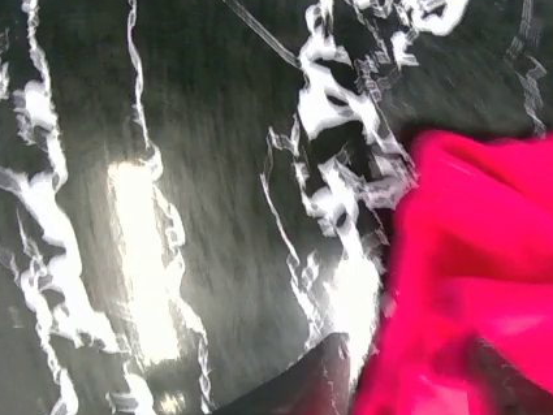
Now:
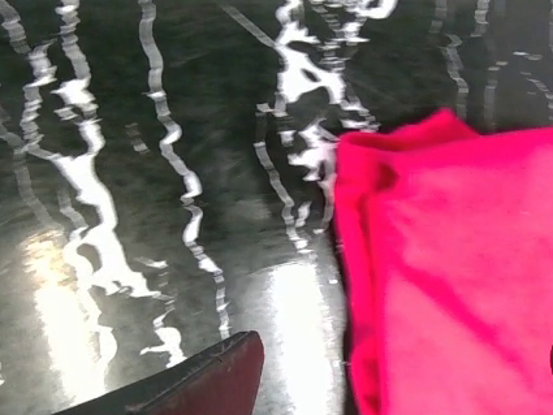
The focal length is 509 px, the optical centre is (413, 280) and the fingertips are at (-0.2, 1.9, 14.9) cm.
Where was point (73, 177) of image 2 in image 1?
[34, 210]
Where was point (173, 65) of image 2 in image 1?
[160, 77]
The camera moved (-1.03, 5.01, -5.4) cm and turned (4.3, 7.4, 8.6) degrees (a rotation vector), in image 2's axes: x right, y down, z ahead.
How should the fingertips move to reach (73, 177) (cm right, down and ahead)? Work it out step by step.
In image 1: (34, 210)
Lens distortion: small
With the camera's turn undone = (34, 210) rotated by (-4.3, -7.4, -8.6) degrees = (-82, 312)
Parallax in x = -82 − 73 = -155 px
Pixels from centre = -82 − 413 = -495 px
Depth = (focal length × move right − pixels from centre × move ahead) ÷ parallax = (509 × (-1.03) − (-495) × (-5.4)) ÷ (-155) = (-524.27 − 2673) ÷ (-155) = -3197.27 ÷ (-155) = 20.6 cm
Right of the camera = (x − centre x) × depth ÷ focal length = (73 − 413) × 20.6 ÷ 509 = -13.8 cm
Down from the camera = (y − centre y) × depth ÷ focal length = (177 − 280) × 20.6 ÷ 509 = -4.2 cm
Offset = (right, down, depth) − fingertips = (-13.8, -4.2, 20.6) − (-0.2, 1.9, 14.9) = (-13.6, -6.1, 5.7) cm
Is that point where the fingertips would close? no
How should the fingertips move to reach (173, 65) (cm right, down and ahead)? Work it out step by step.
In image 1: (160, 77)
Lens distortion: small
With the camera's turn undone = (160, 77) rotated by (-4.3, -7.4, -8.6) degrees = (53, 153)
Parallax in x = 53 − 173 = -120 px
Pixels from centre = 53 − 413 = -360 px
Depth = (focal length × move right − pixels from centre × move ahead) ÷ parallax = (509 × (-1.03) − (-360) × (-5.4)) ÷ (-120) = (-524.27 − 1944) ÷ (-120) = -2468.27 ÷ (-120) = 20.6 cm
Right of the camera ≈ -9.8 cm
Down from the camera ≈ -8.8 cm
Offset = (right, down, depth) − fingertips = (-9.8, -8.8, 20.6) − (-0.2, 1.9, 14.9) = (-9.6, -10.7, 5.7) cm
Is that point where the fingertips would close? no
